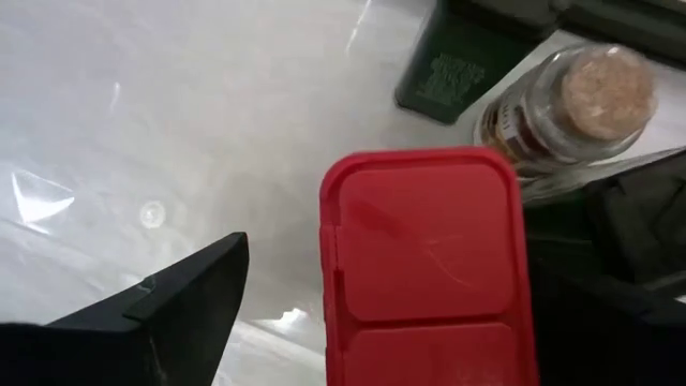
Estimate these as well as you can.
Work out how far the dark block located at 449,64 is from the red-lidded block located at 423,268.
about 7.5cm

For the tan-topped round jar located at 584,103 and the red-lidded block located at 423,268, how much farther from the camera is the first?
about 3.5cm

distance camera point 489,108
about 14.5cm

How far from the camera would you say the dark block located at 449,64 is?
about 11.3cm

Can you tell if point 527,35 is closer to the camera than point 434,370? Return a boolean.
false

What's the camera depth reading for point 110,311?
about 6.0cm

